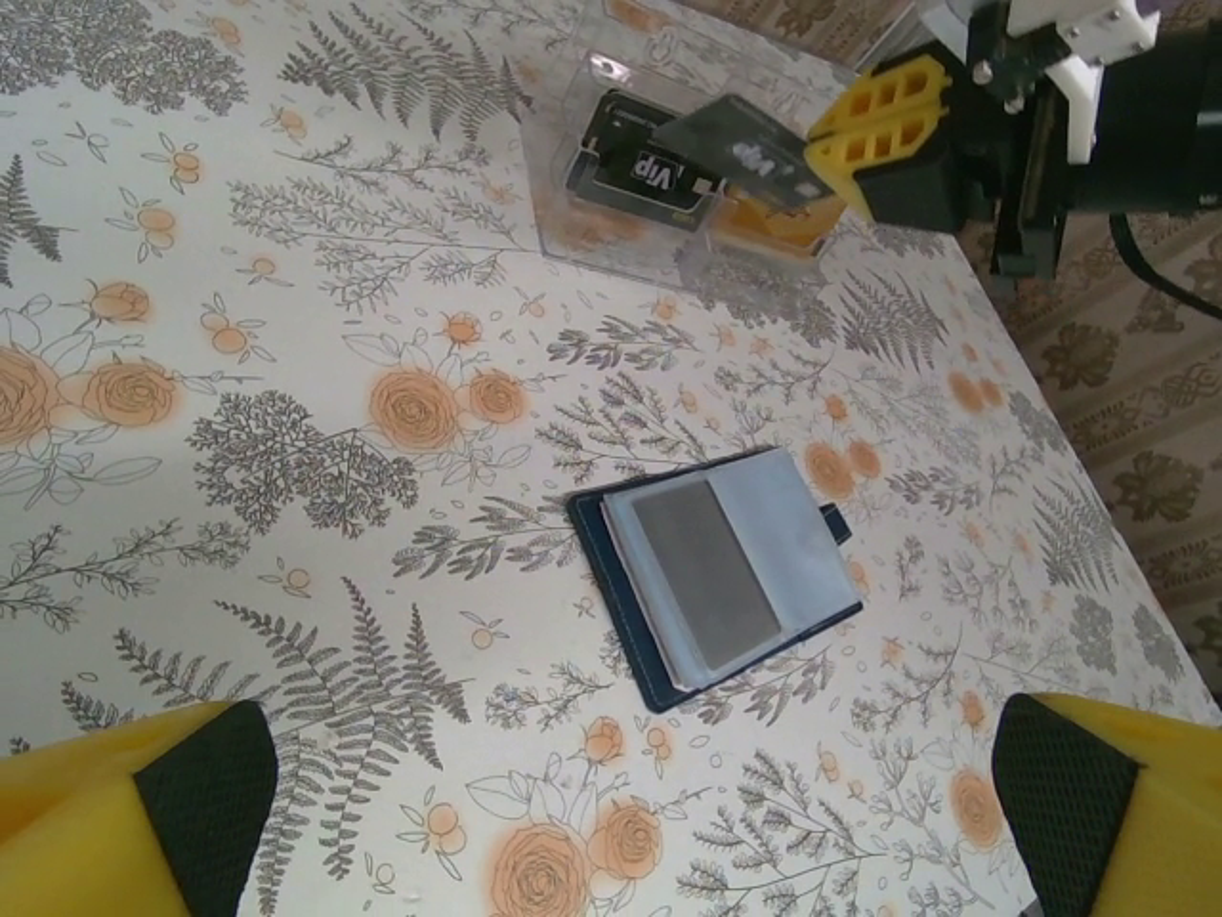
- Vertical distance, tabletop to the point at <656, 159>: 5 centimetres
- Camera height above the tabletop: 28 centimetres
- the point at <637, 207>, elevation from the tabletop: 3 centimetres
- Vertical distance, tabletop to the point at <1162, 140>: 24 centimetres
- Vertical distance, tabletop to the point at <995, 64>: 23 centimetres
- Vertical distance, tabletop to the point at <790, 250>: 3 centimetres
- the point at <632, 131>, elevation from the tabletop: 6 centimetres
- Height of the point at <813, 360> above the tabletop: 0 centimetres
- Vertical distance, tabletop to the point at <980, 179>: 19 centimetres
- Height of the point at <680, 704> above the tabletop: 0 centimetres
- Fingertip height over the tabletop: 20 centimetres
